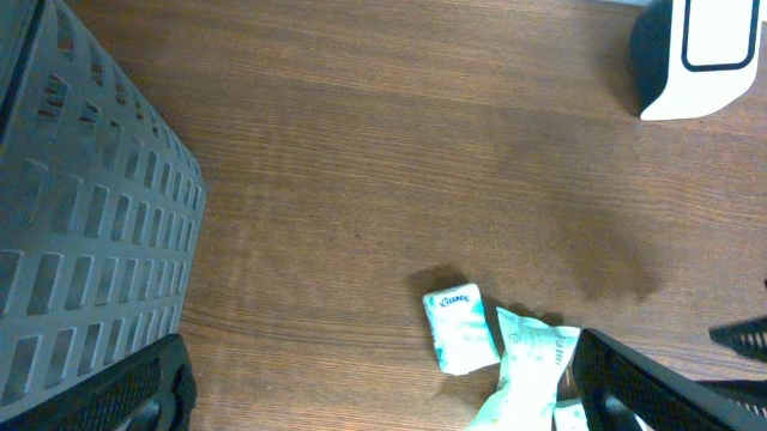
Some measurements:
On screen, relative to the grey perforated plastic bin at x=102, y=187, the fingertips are lower.
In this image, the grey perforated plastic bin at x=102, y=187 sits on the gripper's left.
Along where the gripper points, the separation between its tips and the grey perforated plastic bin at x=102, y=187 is 0.127 m.
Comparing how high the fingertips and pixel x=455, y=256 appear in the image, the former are lower.
